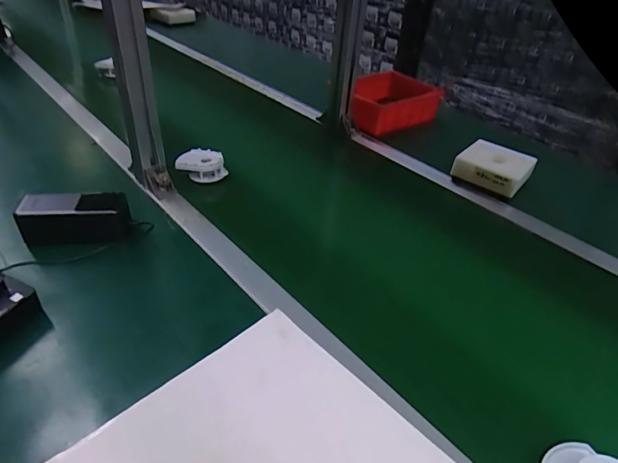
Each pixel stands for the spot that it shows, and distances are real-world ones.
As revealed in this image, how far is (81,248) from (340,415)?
389mm

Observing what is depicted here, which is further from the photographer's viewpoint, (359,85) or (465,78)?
(465,78)

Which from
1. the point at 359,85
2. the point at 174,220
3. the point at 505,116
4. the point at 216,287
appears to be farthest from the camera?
the point at 505,116

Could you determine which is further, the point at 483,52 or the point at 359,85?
the point at 483,52

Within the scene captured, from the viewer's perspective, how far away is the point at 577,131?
1.861m

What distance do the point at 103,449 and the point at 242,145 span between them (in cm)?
86.0

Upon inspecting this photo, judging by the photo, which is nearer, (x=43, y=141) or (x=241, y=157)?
(x=43, y=141)

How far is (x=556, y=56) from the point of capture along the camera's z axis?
179.2 centimetres

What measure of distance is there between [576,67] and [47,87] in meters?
1.932

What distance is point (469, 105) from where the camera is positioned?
2130 millimetres

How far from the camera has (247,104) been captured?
111.0cm

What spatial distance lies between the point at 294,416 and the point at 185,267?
24.1cm

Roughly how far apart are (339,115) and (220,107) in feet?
1.200

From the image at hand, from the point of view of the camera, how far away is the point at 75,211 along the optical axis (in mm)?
544

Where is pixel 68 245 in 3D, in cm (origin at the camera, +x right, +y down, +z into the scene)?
(-31.8, 1.8, 55.9)

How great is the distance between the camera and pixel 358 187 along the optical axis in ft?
3.433

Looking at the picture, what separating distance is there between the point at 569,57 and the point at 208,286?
6.260 feet

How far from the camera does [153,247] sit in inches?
21.97

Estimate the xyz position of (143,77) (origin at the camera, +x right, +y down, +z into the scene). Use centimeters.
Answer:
(-23.3, -21.8, 59.7)

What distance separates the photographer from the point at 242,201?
2.575 ft

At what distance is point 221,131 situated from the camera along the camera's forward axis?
110.9 cm

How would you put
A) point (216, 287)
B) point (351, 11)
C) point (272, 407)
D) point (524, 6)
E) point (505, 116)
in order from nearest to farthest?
point (272, 407) → point (216, 287) → point (351, 11) → point (524, 6) → point (505, 116)

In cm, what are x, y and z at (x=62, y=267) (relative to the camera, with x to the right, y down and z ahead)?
(-30.3, 4.4, 52.1)
